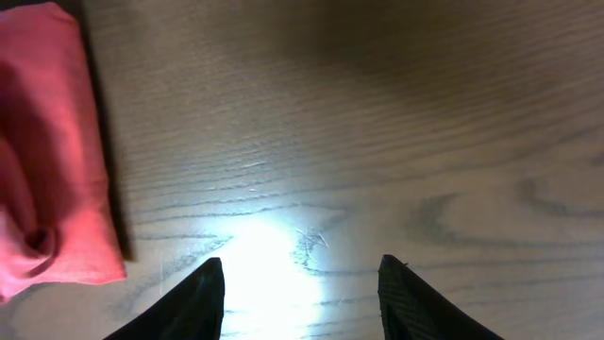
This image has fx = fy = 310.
need to line the fingers up with the cloth located at (59, 248), which way, left or right?
left
Is the cloth located at (59, 248) still farther away than 200 millimetres along the line the tool tip is pointing?
no
